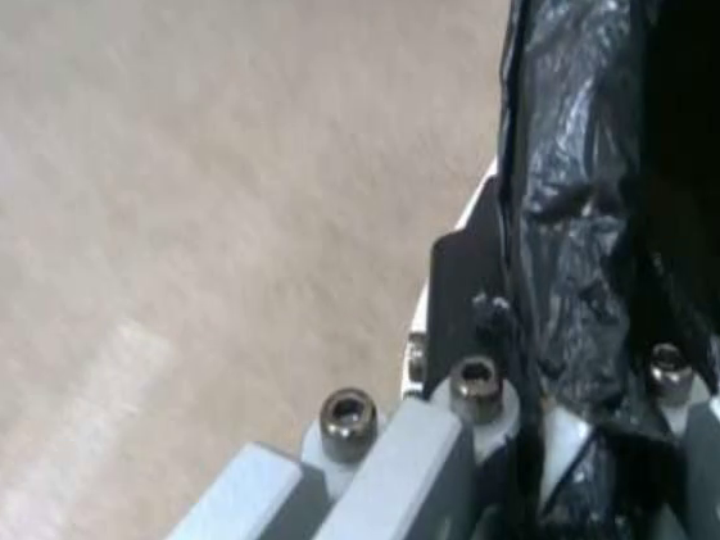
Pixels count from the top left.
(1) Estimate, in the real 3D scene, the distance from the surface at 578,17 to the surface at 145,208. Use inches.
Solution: Close to 18.9 inches.
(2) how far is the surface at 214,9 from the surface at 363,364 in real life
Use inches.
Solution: Close to 12.9 inches.
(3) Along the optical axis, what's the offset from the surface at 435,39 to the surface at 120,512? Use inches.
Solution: Depth difference is -6.8 inches.
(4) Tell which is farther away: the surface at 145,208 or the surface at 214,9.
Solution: It's the surface at 214,9.
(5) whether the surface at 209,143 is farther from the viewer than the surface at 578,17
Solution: yep
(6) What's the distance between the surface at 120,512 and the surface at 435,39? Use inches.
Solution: 16.1 inches or so.
